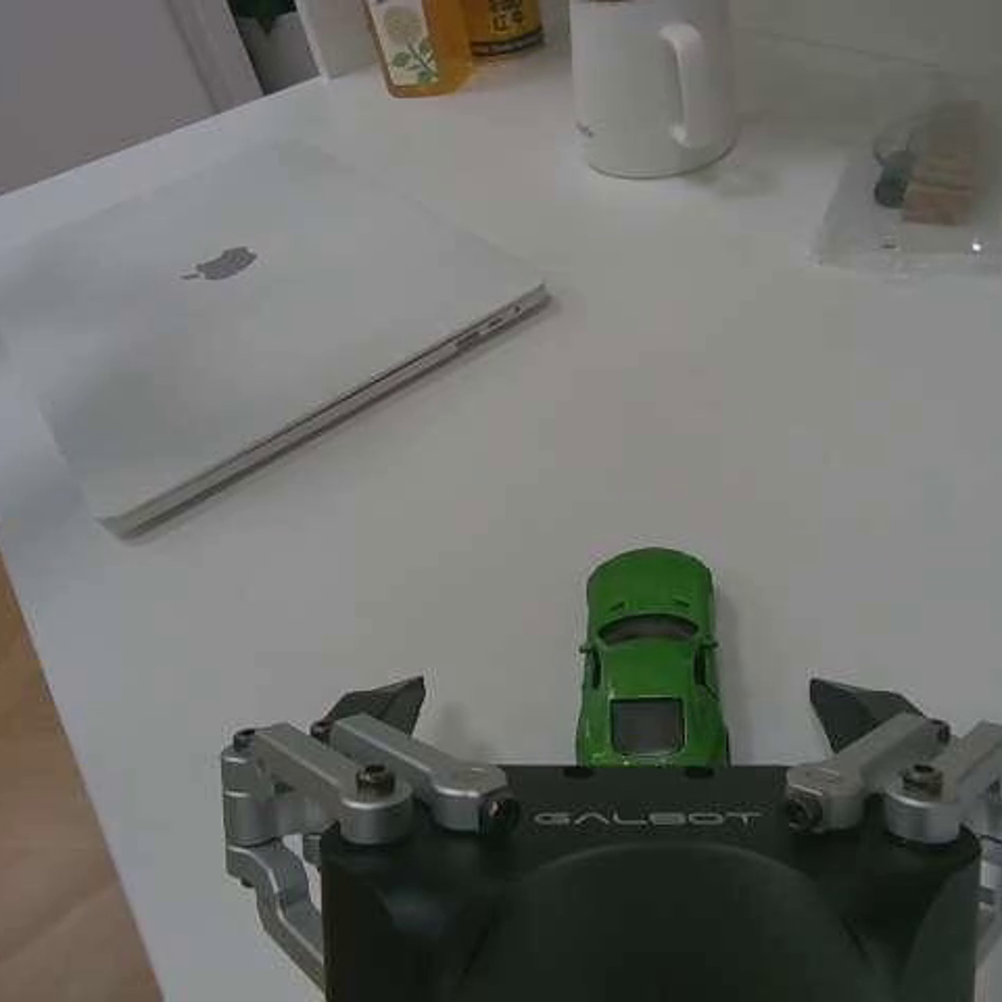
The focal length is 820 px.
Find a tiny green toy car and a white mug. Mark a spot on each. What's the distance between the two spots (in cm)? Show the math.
Tiny green toy car: at (652, 710), depth ≈ 19.2 cm
White mug: at (656, 109), depth ≈ 40.4 cm
Offset in the image plane ≈ 24.8 cm
Depth offset = 40.4 - 19.2 = 21.2 cm
Distance = sqrt(offset in the image plane^2 + depth offset^2) = sqrt(24.8^2 + 21.2^2) = 32.6 cm
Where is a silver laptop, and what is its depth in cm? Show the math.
Position in the image: (201, 324)
Edge pixels: (42, 409), (419, 207)
Apparent span = sqrt((419 - 42)^2 + (409 - 207)^2) = 428 px
Actual span ≈ 19.9 cm
Depth = focal length * actual span / apparent span = 820 * 19.9 / 428 = 38.1 cm
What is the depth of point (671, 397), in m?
0.302
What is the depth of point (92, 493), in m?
0.300
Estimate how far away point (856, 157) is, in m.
0.399
